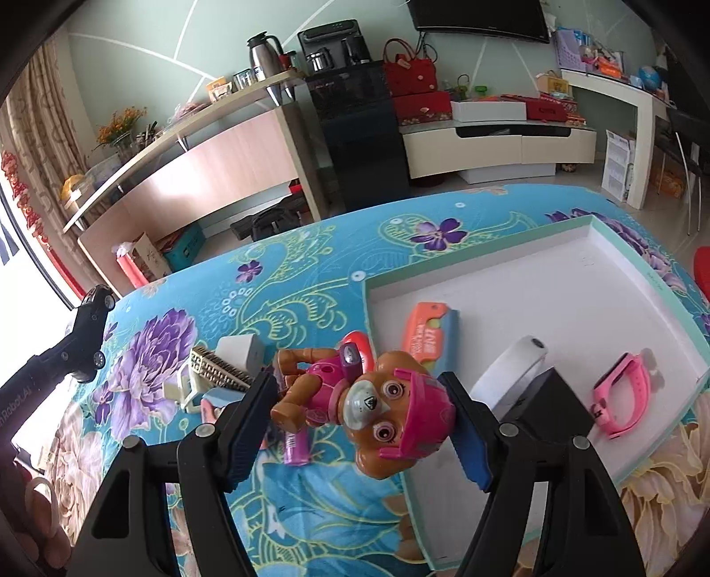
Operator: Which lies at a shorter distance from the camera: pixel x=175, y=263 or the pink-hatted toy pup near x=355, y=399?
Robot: The pink-hatted toy pup near x=355, y=399.
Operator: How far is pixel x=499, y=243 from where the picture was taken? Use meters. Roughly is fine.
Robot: 0.23 m.
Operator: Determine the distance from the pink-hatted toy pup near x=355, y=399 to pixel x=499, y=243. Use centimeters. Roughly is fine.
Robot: 23 cm.
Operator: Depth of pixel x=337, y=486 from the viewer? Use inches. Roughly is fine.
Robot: 6 in.
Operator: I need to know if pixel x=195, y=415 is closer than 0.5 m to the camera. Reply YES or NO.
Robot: YES.
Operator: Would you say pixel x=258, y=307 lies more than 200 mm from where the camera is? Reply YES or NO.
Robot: YES.
